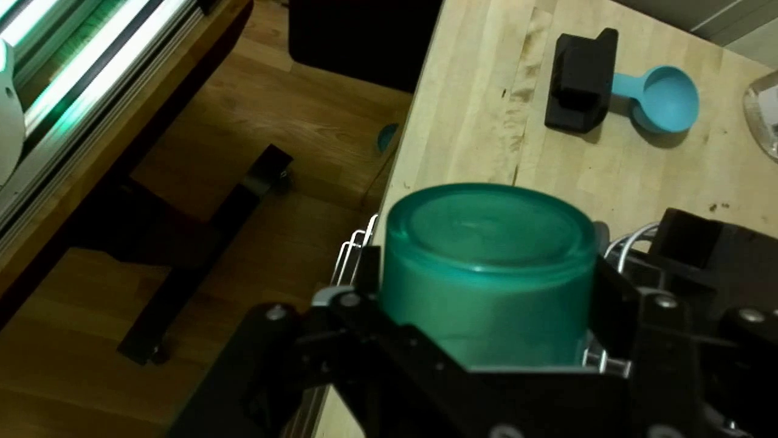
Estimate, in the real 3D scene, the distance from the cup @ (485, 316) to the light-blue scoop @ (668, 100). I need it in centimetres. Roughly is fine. 46 cm
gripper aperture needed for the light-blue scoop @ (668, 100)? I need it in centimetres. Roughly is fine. 8 cm
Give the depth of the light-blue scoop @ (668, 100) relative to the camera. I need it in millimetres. 474 mm
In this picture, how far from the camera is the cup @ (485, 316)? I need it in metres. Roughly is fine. 0.13 m
